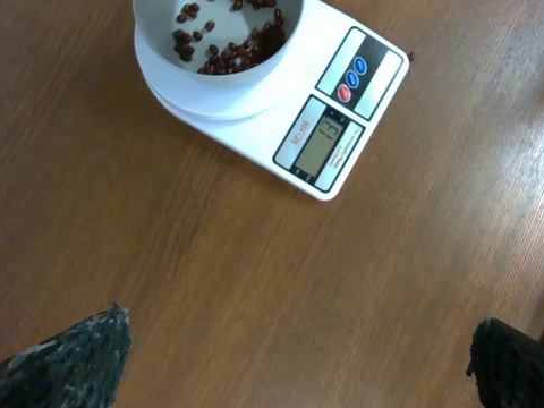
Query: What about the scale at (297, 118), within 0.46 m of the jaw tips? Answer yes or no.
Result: yes
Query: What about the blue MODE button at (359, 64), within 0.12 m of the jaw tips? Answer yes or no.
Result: no
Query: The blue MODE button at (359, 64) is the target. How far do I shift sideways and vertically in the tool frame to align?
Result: right: 0.047 m, up: 0.041 m
